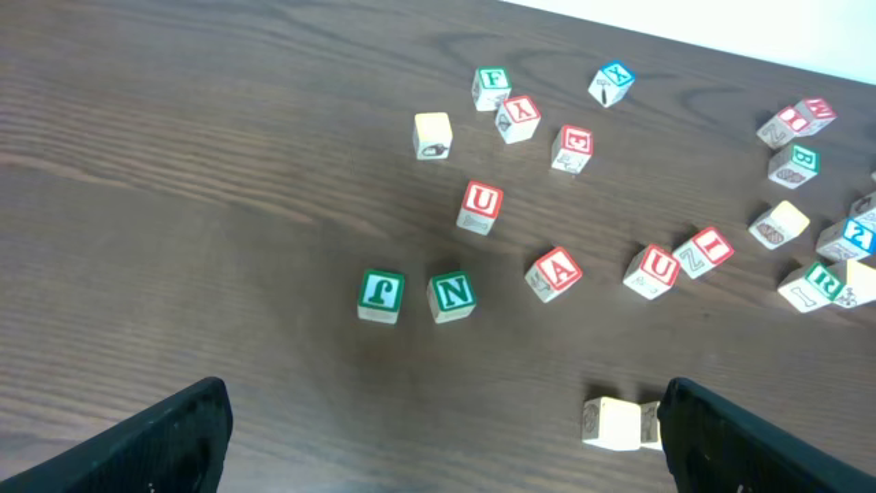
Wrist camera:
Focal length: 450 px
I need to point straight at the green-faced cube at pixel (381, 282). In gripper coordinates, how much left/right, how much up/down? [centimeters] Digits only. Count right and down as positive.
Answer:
-4.5, 9.7
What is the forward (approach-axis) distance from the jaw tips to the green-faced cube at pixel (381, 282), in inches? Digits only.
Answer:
8.5
